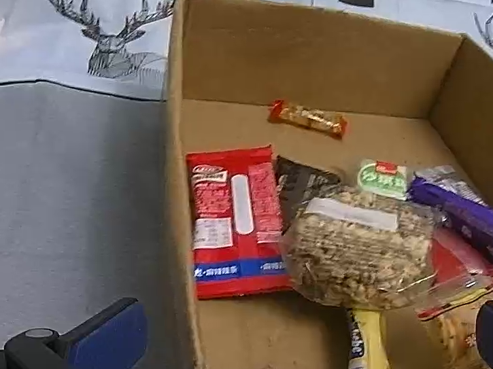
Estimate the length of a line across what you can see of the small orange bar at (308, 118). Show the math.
Real size ≈ 7.3 cm
Edges: (268, 109), (346, 128)
Apparent size = √((346 - 268)² + (128 - 109)²) = 80 px
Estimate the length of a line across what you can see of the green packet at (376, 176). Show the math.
Real size ≈ 3.9 cm
Edges: (357, 172), (407, 184)
Apparent size = √((407 - 357)² + (184 - 172)²) = 51 px
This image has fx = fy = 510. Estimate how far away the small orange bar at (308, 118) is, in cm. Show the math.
Distance from the camera = focal length · real size / apparent size = 510 · 7.3 / 80 = 46.5 cm
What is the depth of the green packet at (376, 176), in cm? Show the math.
Distance from the camera = focal length · real size / apparent size = 510 · 3.9 / 51 = 39.0 cm
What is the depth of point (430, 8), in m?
0.717
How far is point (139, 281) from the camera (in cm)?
32.4
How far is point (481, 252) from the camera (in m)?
0.364
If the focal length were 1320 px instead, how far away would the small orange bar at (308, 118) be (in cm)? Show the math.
Distance from the camera = focal length · real size / apparent size = 1320 · 7.3 / 80 = 120.5 cm
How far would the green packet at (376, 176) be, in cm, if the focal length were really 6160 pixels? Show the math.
Distance from the camera = focal length · real size / apparent size = 6160 · 3.9 / 51 = 471.1 cm
